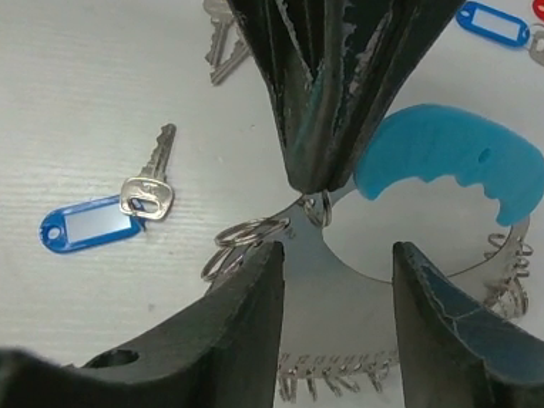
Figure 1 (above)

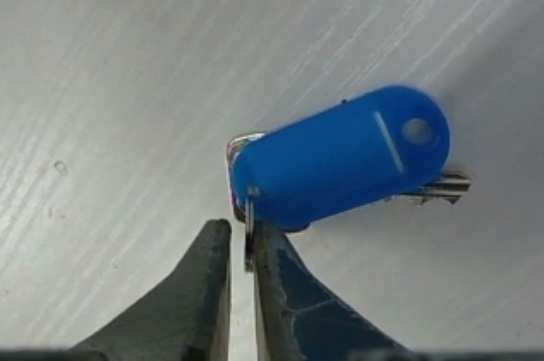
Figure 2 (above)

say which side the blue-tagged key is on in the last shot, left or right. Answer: right
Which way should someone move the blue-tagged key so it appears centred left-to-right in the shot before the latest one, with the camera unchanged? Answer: right
